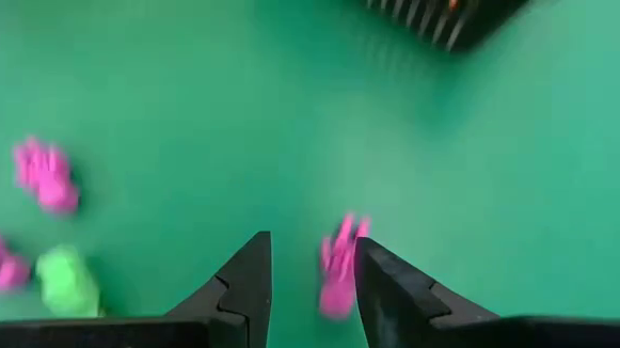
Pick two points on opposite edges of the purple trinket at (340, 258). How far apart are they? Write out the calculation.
Actual size ≈ 4.2 cm
Edges: (328, 317), (350, 214)
Size in pixels = sqrt((350 - 328)^2 + (317 - 214)^2) = 105 px
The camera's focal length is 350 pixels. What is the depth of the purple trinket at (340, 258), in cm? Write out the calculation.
Distance from the camera = focal length * actual size / size in pixels = 350 * 4.2 / 105 = 14.0 cm
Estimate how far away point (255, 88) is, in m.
0.168
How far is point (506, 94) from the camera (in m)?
0.164
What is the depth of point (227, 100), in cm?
16.6
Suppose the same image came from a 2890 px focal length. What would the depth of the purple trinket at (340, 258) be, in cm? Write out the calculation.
Distance from the camera = focal length * actual size / size in pixels = 2890 * 4.2 / 105 = 115.6 cm
